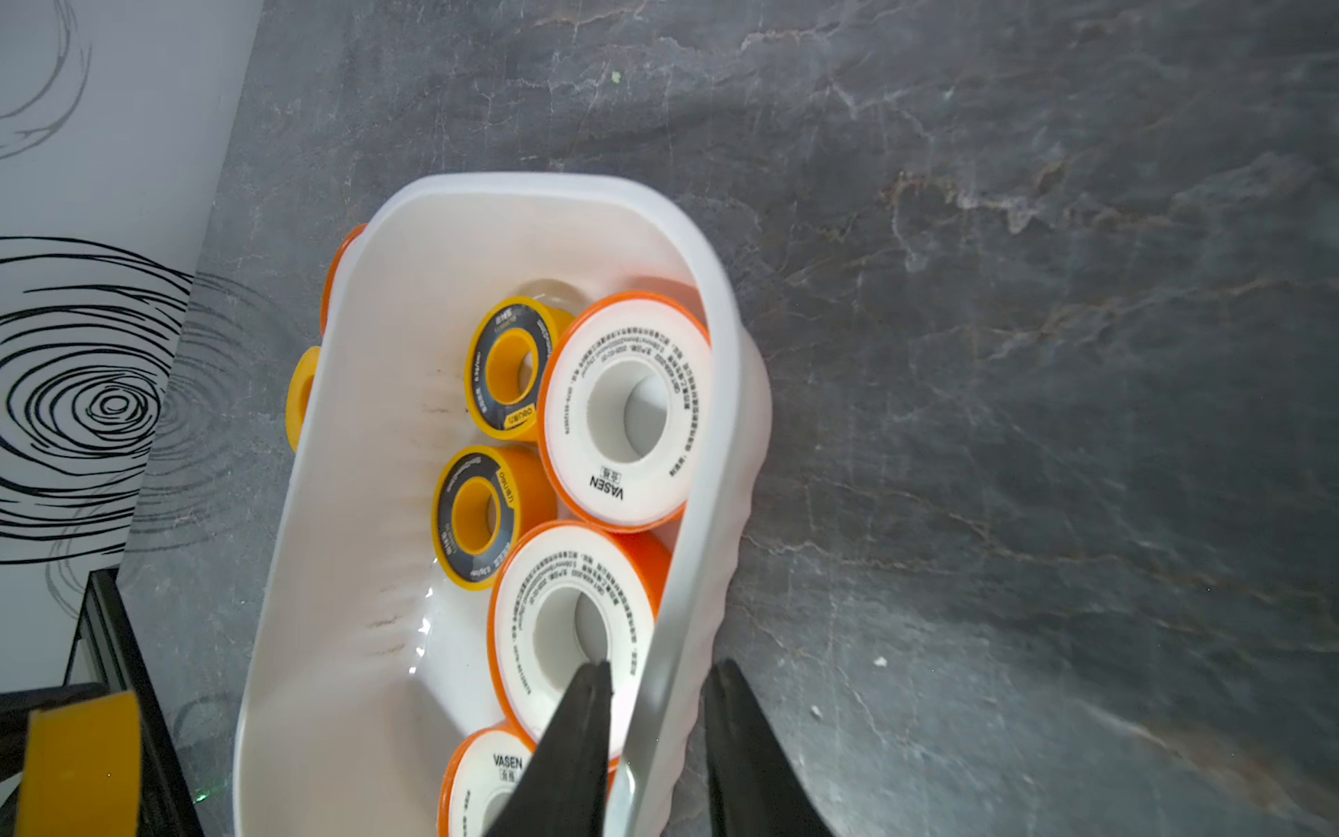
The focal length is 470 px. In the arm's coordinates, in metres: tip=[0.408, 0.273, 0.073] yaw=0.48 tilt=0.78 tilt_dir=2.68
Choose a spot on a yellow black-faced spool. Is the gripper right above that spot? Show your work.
Yellow black-faced spool: pixel (495, 492)
Spot straight below the gripper: (658, 683)
Error right in the image ~ -0.098 m
Error up in the image ~ 0.035 m
Image right, in the arm's axes = (cos(yaw), sin(yaw)) = (cos(0.48), sin(0.48)) = (0.887, 0.462)
Image up, in the arm's axes = (-sin(yaw), cos(yaw)) = (-0.462, 0.887)
Move = error right * image right + error up * image up = -0.098 * (0.887, 0.462) + 0.035 * (-0.462, 0.887) = (-0.103, -0.014) m
Target = tip + move = (0.408, 0.273) + (-0.103, -0.014) = (0.305, 0.259) m
Distance to move = sqrt((-0.103)**2 + (-0.014)**2) = 0.104 m
Lined up (within 0.02 m)? 0.104 >= 0.02, so no
